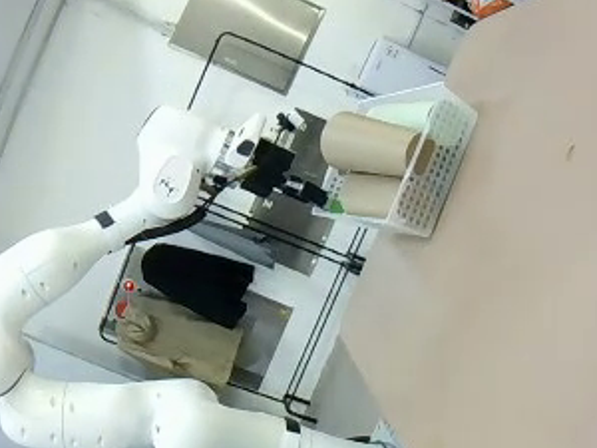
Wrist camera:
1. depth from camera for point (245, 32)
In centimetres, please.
Around 425.5 cm
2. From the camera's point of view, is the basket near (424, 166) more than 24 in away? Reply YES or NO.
YES
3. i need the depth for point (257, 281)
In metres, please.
Around 4.354 m
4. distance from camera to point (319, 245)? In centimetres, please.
Around 435.7 cm
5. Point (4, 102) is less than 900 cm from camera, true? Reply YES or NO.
YES
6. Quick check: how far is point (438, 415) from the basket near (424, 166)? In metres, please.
Around 0.372 m
